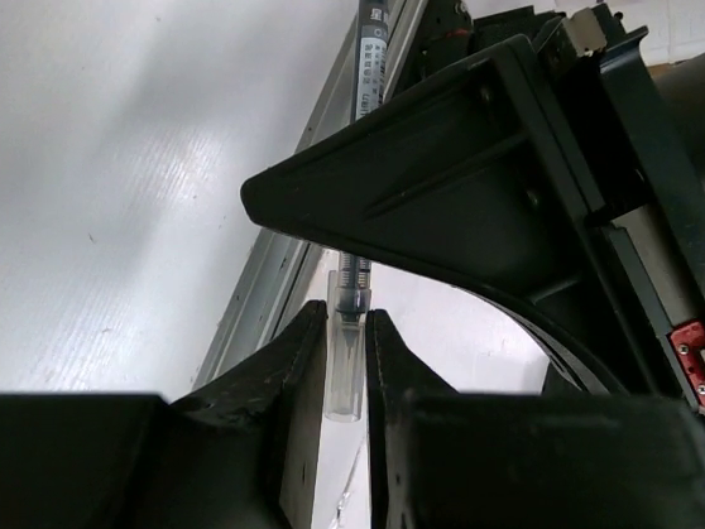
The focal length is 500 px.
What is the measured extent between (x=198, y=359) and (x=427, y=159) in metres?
0.281

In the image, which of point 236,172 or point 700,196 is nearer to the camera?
point 700,196

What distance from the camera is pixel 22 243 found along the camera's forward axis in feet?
0.906

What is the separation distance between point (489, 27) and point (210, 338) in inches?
13.80

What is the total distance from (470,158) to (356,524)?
494 mm

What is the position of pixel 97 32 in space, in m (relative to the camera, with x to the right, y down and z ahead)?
(-0.150, -0.137, 0.292)

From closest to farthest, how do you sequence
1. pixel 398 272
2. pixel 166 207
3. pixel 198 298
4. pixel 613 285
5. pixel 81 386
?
1. pixel 613 285
2. pixel 81 386
3. pixel 166 207
4. pixel 198 298
5. pixel 398 272

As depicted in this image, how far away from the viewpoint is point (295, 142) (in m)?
0.408

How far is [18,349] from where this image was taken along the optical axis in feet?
0.919

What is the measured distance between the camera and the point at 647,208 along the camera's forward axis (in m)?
0.116

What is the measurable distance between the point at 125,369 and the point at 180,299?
56mm

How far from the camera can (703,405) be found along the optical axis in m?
0.117

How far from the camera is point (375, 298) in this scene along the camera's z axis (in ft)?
1.641

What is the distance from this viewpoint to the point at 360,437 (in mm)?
504

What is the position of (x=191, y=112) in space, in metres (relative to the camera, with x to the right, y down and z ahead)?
(-0.110, -0.104, 0.340)

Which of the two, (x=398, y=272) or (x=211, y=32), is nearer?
(x=211, y=32)

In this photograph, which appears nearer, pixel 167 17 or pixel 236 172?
pixel 167 17

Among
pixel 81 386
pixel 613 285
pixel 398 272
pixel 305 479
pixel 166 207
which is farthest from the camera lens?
pixel 398 272

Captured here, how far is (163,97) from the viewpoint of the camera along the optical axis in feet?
1.064

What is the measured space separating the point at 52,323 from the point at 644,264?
30.3cm

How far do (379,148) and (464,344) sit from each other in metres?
0.541

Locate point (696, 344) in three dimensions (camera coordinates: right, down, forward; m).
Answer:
(0.083, 0.019, 0.117)

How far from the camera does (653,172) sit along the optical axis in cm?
11.2
